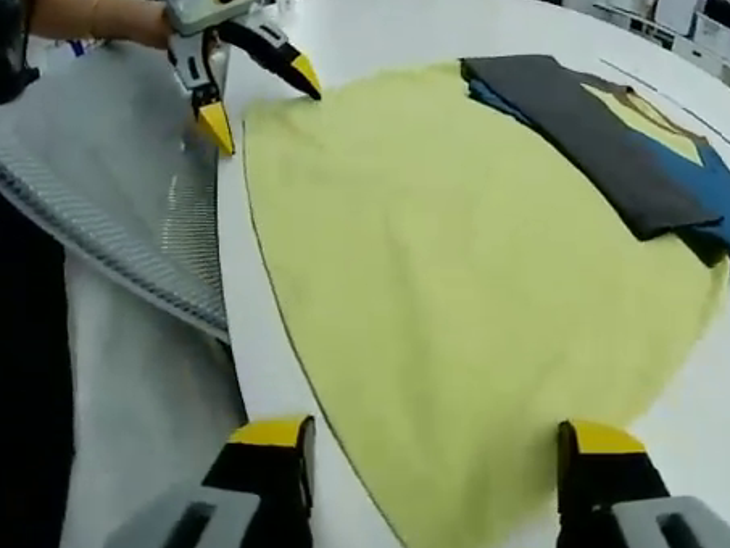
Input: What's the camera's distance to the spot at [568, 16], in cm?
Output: 65.8 cm.
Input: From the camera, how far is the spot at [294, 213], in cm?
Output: Roughly 20.1 cm.
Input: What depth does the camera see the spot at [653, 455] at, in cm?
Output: Roughly 8.7 cm from the viewpoint.
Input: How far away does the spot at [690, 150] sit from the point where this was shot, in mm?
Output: 202 mm, roughly.
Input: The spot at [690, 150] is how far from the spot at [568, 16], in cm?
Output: That's roughly 83.4 cm.
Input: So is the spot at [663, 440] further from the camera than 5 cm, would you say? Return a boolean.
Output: True
